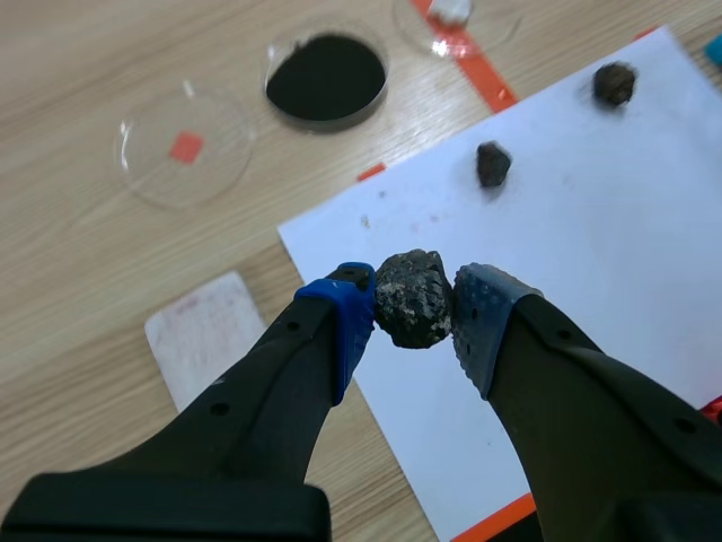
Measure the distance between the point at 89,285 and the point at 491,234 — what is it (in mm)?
248

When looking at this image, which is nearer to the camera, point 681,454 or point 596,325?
point 681,454

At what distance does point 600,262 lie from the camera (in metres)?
0.26

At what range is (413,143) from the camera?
0.29 m

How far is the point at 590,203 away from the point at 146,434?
0.967 feet

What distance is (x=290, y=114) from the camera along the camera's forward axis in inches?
11.51

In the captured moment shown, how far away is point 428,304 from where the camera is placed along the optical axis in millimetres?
127

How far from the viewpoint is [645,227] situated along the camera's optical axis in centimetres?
26.4

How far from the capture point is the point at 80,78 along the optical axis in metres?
0.31

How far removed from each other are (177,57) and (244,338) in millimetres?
214

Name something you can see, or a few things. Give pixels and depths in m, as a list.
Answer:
- white streak plate (210, 332): 0.246 m
- dark rough mineral (413, 296): 0.128 m
- white paper (587, 238): 0.264 m

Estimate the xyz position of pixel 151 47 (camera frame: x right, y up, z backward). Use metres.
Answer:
(-0.154, 0.167, -0.317)

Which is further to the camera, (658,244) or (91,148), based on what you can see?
(91,148)

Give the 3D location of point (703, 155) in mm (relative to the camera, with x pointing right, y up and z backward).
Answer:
(212, 78, -275)

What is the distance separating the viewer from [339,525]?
0.23m

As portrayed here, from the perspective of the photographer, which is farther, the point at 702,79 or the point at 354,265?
the point at 702,79

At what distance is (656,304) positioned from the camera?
252 mm

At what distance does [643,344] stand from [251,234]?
0.780 feet
